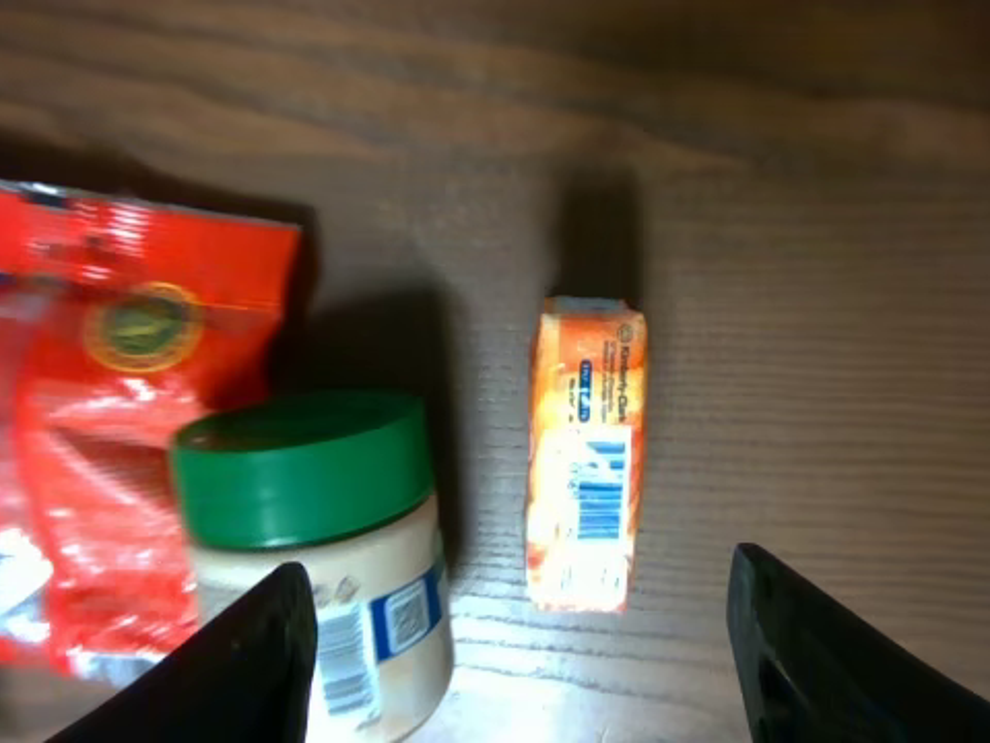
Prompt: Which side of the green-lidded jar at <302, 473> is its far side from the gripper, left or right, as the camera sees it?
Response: Left

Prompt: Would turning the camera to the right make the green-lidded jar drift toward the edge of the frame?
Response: Yes

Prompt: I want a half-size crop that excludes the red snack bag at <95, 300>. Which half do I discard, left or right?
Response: Left

